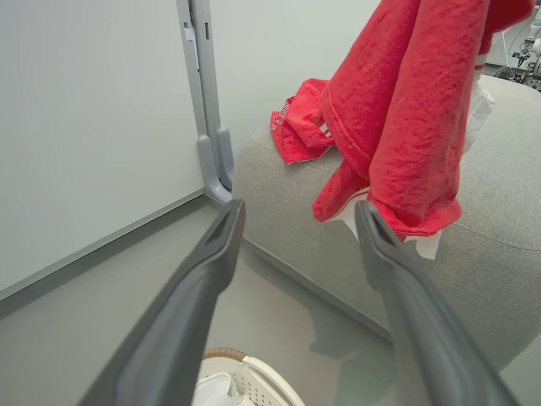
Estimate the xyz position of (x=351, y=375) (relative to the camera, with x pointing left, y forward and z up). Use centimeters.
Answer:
(-14.7, 49.1, -31.5)

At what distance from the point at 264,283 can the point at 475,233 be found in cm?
45.3

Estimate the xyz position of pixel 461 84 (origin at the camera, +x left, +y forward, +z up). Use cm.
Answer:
(-12.2, 16.1, 7.6)

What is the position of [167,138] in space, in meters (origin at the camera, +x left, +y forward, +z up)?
(0.248, 0.681, 0.158)

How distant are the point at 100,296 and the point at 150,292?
4.22 inches

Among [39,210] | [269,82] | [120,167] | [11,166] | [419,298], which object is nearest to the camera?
[419,298]

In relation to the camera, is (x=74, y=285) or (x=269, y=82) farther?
(x=269, y=82)

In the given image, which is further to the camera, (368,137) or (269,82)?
(269,82)

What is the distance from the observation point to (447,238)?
336 mm

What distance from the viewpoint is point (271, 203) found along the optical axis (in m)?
0.497

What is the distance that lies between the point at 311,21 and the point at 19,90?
81.0 cm

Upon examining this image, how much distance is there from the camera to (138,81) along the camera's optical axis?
22.80 inches

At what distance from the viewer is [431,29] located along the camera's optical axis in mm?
160

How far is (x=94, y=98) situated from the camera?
0.534 metres

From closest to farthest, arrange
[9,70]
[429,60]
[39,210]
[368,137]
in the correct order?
[429,60]
[368,137]
[9,70]
[39,210]

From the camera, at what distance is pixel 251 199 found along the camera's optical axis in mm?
535

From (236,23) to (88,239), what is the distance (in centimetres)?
63.0

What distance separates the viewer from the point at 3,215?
0.500 meters

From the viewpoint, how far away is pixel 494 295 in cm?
31.6

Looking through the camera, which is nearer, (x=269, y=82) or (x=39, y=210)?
(x=39, y=210)

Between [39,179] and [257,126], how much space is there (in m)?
0.582

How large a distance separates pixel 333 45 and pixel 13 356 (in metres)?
1.251

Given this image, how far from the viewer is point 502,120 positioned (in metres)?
0.533
